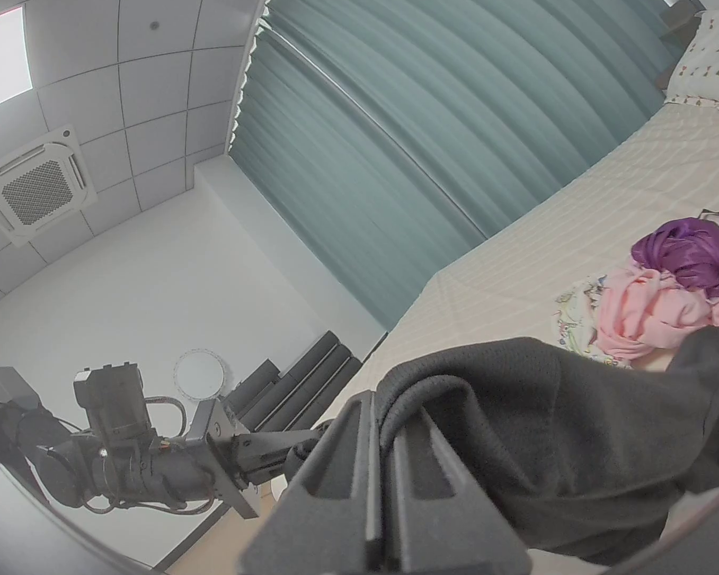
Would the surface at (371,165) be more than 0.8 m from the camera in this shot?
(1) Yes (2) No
1
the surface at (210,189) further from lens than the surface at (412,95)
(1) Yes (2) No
1
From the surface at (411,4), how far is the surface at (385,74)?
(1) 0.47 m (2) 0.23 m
1
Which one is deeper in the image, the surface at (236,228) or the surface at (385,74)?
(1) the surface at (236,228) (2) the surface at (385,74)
1
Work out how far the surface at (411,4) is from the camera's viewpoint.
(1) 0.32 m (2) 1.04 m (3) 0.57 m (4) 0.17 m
2
